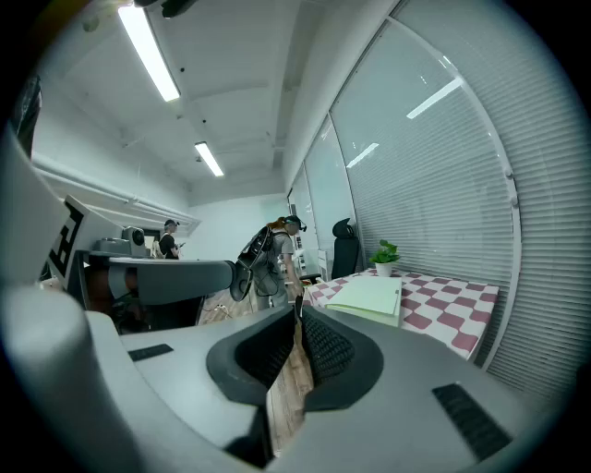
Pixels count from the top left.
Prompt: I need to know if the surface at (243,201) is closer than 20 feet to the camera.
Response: Yep

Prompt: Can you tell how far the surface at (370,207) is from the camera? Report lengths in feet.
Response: 3.4 feet

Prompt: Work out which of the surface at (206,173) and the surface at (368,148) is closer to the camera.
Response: The surface at (368,148)

